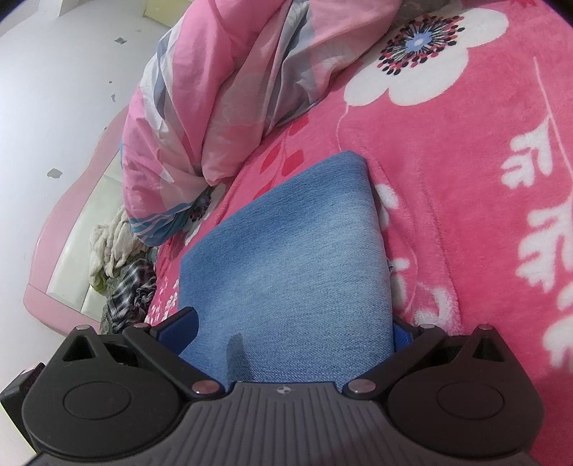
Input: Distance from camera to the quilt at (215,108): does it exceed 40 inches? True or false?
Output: False
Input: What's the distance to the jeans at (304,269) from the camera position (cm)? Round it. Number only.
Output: 16
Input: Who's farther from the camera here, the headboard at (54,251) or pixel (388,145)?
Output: headboard at (54,251)
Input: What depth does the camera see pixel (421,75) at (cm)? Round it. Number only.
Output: 20
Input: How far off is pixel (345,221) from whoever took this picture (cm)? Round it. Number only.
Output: 16
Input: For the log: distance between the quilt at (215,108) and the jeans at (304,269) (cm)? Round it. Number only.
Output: 37
